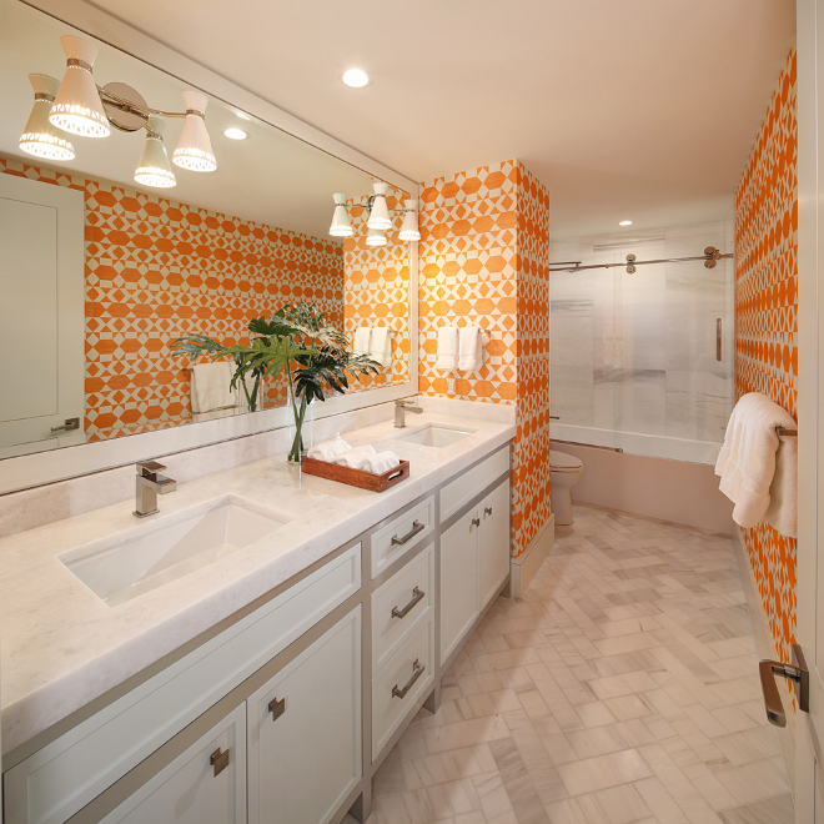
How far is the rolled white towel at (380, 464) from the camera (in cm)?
152.1
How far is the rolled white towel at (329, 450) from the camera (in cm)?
169.7
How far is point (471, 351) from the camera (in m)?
2.549
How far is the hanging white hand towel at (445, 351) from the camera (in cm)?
259.4
